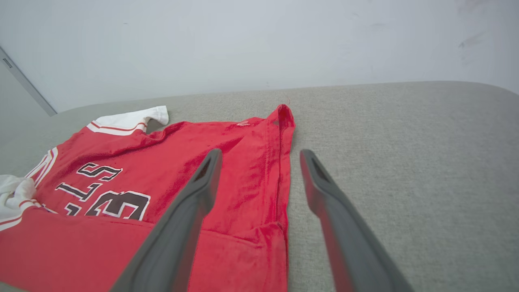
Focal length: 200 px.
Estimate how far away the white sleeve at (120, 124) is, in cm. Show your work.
True span ~ 14.7 cm
Edges: (91, 130), (168, 115)
Apparent span = sqrt((168 - 91)**2 + (130 - 115)**2) = 78 px
Distance from the camera = focal length * true span / apparent span = 200 * 14.7 / 78 = 37.7 cm
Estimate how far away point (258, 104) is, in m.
0.36
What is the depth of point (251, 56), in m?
0.54
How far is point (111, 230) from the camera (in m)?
0.19
